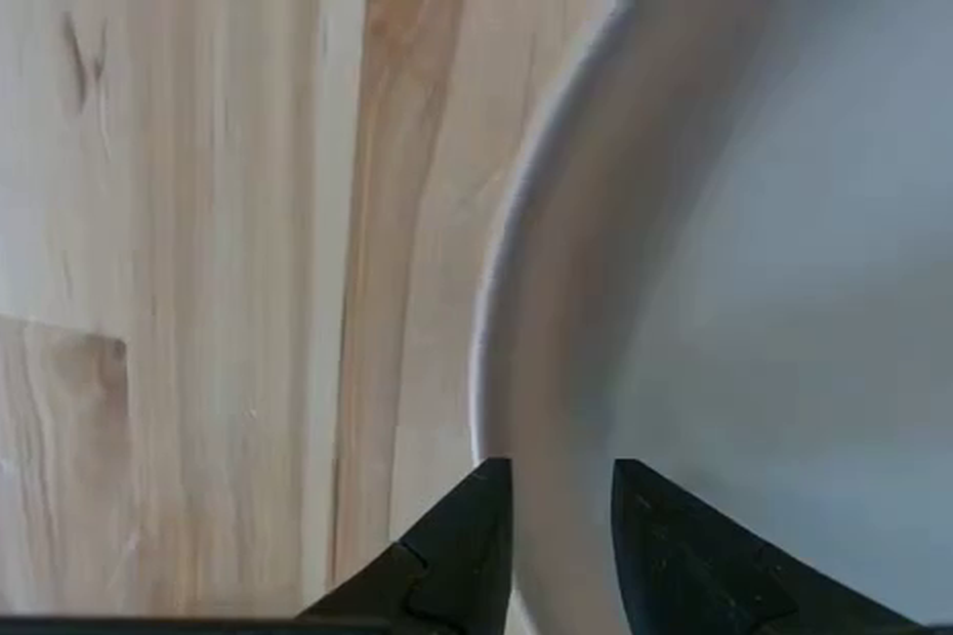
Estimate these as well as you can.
Only counting the approach direction, the beige-grey plate located at (820, 293) is forward of the fingertip plane by 11 millimetres.
Pointing the fingers straight at the beige-grey plate located at (820, 293) calls for a shift of 41 millimetres right and 30 millimetres up.
